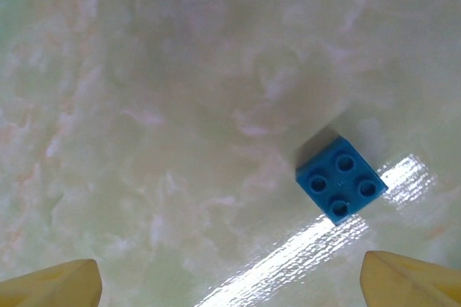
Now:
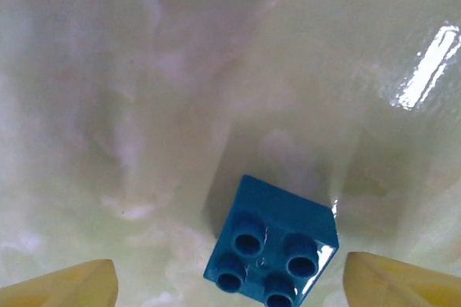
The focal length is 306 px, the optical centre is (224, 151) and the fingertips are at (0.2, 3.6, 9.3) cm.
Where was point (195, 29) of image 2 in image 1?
[363, 44]
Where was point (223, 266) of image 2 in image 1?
[318, 175]
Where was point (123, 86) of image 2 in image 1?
[301, 52]
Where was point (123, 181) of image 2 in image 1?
[258, 106]
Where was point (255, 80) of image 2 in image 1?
[378, 85]
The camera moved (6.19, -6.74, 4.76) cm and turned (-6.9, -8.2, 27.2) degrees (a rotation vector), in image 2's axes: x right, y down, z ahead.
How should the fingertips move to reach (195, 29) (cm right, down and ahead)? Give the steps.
In image 1: (363, 44)
Lens distortion: small
With the camera's turn undone = (363, 44) rotated by (6.9, 8.2, -27.2) degrees = (345, -79)
Shift in x = 345 - 195 = 150 px
Pixels from centre = 345 - 224 = 121 px
Depth = (focal length * move right - pixels from centre * move ahead) / shift = (306 * 6.19 - 121 * 4.76) / 150 = (1894.14 - 575.96) / 150 = 1318.18 / 150 = 8.8 cm
Right of the camera = (x - centre x) * depth / focal length = (195 - 224) * 8.8 / 306 = -0.8 cm
Down from the camera = (y - centre y) * depth / focal length = (29 - 151) * 8.8 / 306 = -3.5 cm
Offset = (right, down, depth) - fingertips = (-0.8, -3.5, 8.8) - (0.2, 3.6, 9.3) = (-1.0, -7.1, -0.5) cm
Is that point where the fingertips would close? no
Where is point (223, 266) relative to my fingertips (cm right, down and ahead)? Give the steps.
In image 1: (318, 175)
Lens distortion: small
With the camera's turn undone = (318, 175) rotated by (6.9, 8.2, -27.2) degrees = (359, 80)
Shift in y = 80 - 266 = -186 px
Pixels from centre = 80 - 151 = -71 px
Depth = (focal length * move down - pixels from centre * move ahead) / shift = (306 * (-6.74) - (-71) * 4.76) / (-186) = (-2062.44 - (-337.96)) / (-186) = -1724.48 / (-186) = 9.3 cm
Right of the camera = (x - centre x) * depth / focal length = (223 - 224) * 9.3 / 306 = 0.0 cm
Down from the camera = (y - centre y) * depth / focal length = (266 - 151) * 9.3 / 306 = 3.5 cm
Offset = (right, down, depth) - fingertips = (0.0, 3.5, 9.3) - (0.2, 3.6, 9.3) = (-0.2, -0.1, 0.0) cm
Is that point where the fingertips would close? yes
